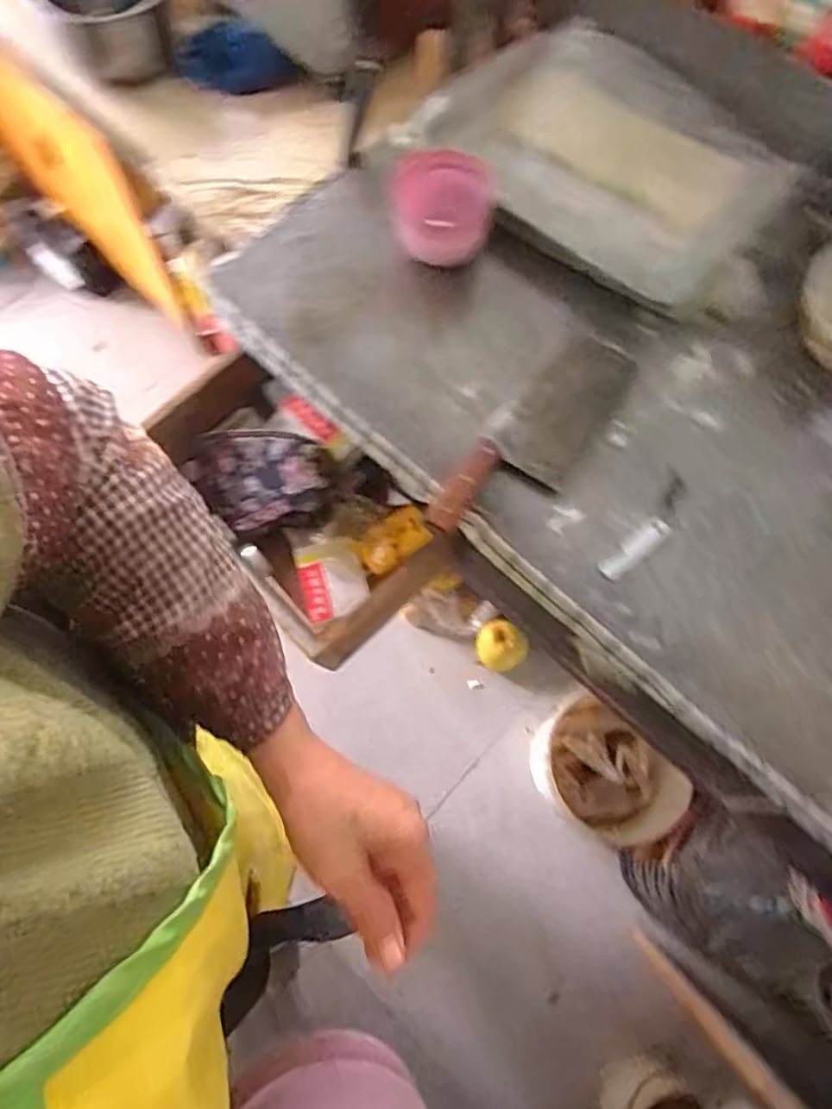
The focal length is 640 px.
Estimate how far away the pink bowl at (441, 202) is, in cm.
72.6
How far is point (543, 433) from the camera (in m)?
0.648
